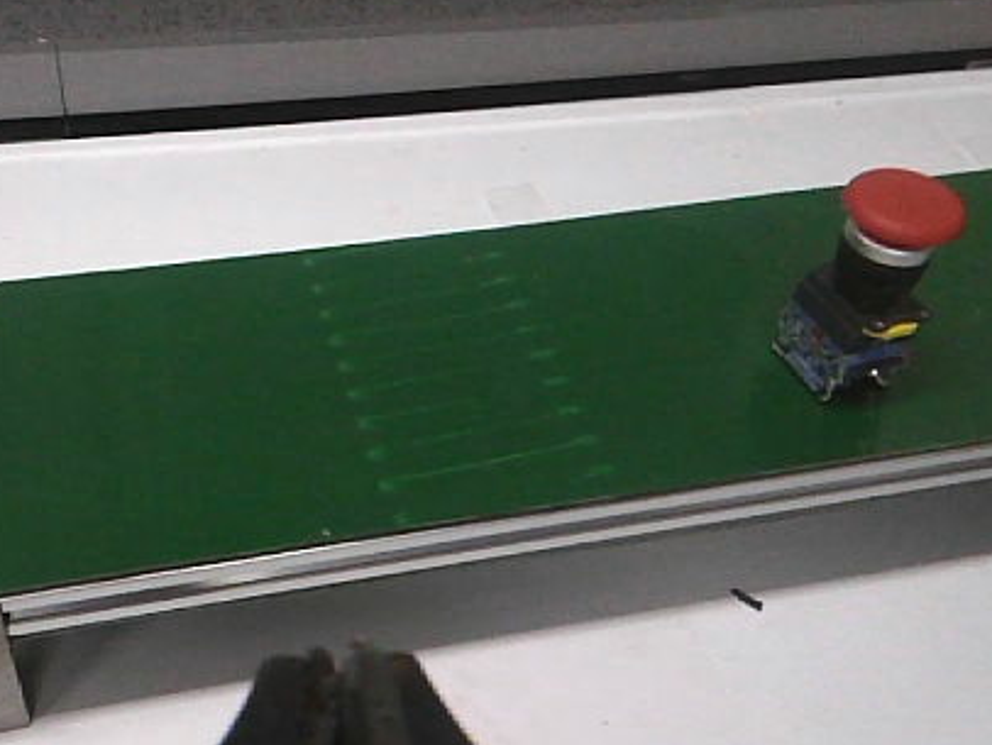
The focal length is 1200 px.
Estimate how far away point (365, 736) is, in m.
0.102
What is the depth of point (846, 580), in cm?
46.1
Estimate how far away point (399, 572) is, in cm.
39.3
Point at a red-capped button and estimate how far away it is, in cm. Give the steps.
Position in the image: (907, 208)
Endpoints: (846, 208), (963, 208)
Size in the image = 963 - 846 = 117 px
True size ~ 3.7 cm
Distance = focal length * true size / size in the image = 1200 * 3.7 / 117 = 37.9 cm
